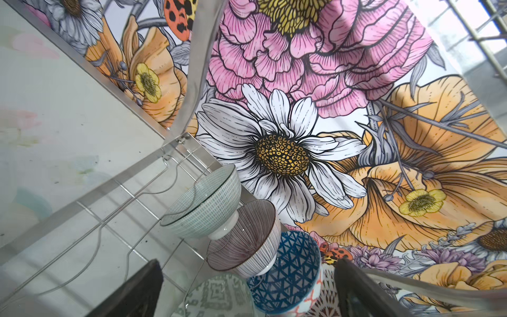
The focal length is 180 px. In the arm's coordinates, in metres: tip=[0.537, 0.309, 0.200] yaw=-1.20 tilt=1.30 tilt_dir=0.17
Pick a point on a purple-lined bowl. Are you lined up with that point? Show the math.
Purple-lined bowl: at (244, 238)
Going straight down, the gripper lands at: (149, 314)
Error right in the picture ≈ 0.098 m
Error up in the picture ≈ 0.090 m
Picture right, in the arm's axes = (cos(yaw), sin(yaw)) = (cos(-1.20), sin(-1.20)) = (0.362, -0.932)
Picture up, in the arm's axes = (-sin(yaw), cos(yaw)) = (0.932, 0.362)
Move = error right · picture right + error up · picture up = 0.098 · (0.362, -0.932) + 0.090 · (0.932, 0.362) = (0.119, -0.059) m
Target = tip + move = (0.537, 0.309) + (0.119, -0.059) = (0.656, 0.250) m
Length of the move = √(0.119² + (-0.059)²) = 0.133 m
Lined up (within 0.02 m)? 0.133 ≥ 0.02, so no
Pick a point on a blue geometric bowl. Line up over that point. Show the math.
Blue geometric bowl: at (288, 268)
Going straight down, the gripper lands at: (149, 314)
Error right in the picture ≈ 0.177 m
Error up in the picture ≈ 0.059 m
Picture right, in the arm's axes = (cos(yaw), sin(yaw)) = (cos(-1.20), sin(-1.20)) = (0.362, -0.932)
Picture up, in the arm's axes = (-sin(yaw), cos(yaw)) = (0.932, 0.362)
Move = error right · picture right + error up · picture up = 0.177 · (0.362, -0.932) + 0.059 · (0.932, 0.362) = (0.119, -0.144) m
Target = tip + move = (0.537, 0.309) + (0.119, -0.144) = (0.656, 0.165) m
Length of the move = √(0.119² + (-0.144)²) = 0.187 m
Lined up to begin with (within 0.02 m)? 0.187 ≥ 0.02, so no
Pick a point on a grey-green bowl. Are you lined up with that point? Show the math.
Grey-green bowl: at (203, 205)
Going straight down, the gripper lands at: (149, 314)
Error right in the picture ≈ -0.005 m (as if seen from straight overhead; perspective puts the point's pixel right of the landing spot)
Error up in the picture ≈ 0.071 m
Picture right, in the arm's axes = (cos(yaw), sin(yaw)) = (cos(-1.20), sin(-1.20)) = (0.362, -0.932)
Picture up, in the arm's axes = (-sin(yaw), cos(yaw)) = (0.932, 0.362)
Move = error right · picture right + error up · picture up = -0.005 · (0.362, -0.932) + 0.071 · (0.932, 0.362) = (0.064, 0.030) m
Target = tip + move = (0.537, 0.309) + (0.064, 0.030) = (0.601, 0.339) m
Length of the move = √(0.064² + 0.030²) = 0.071 m
Lined up (within 0.02 m)? 0.071 ≥ 0.02, so no
